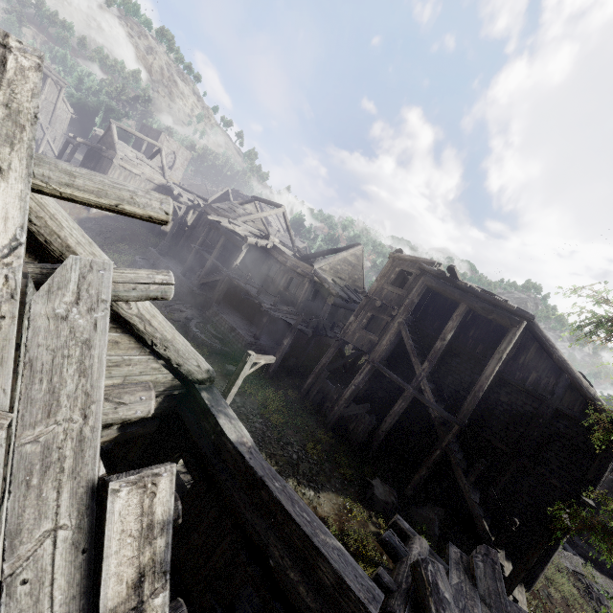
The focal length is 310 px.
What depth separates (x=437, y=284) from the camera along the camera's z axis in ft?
49.3

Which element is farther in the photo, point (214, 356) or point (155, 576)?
point (214, 356)

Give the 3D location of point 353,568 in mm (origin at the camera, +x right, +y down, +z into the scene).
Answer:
(586, 3237, 3787)

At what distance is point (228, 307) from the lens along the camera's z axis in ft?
74.1

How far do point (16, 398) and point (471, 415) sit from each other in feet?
56.7

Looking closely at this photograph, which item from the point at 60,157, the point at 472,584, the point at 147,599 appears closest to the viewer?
the point at 147,599

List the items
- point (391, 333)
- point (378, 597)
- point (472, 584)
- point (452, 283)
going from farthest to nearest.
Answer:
point (391, 333) > point (452, 283) > point (472, 584) > point (378, 597)

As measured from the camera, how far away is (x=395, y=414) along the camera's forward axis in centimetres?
1473

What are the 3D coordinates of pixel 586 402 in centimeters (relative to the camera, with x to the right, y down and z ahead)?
(1211, 416, 1325)

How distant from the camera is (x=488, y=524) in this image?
12930 mm

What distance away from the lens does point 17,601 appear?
1.48m

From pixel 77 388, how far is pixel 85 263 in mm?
731

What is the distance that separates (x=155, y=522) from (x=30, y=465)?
0.76 metres

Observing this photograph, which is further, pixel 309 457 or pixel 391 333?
pixel 391 333

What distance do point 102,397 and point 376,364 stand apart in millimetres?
14872

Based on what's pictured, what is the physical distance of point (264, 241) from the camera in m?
22.2

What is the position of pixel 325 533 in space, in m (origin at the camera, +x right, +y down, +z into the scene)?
(0.25, 3.01, 4.07)

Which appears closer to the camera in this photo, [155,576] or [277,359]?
[155,576]

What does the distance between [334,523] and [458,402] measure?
851 centimetres

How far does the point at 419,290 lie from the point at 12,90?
1555cm

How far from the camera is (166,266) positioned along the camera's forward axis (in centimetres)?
2481

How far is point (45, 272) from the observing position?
177 centimetres

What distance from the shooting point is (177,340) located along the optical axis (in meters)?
4.48
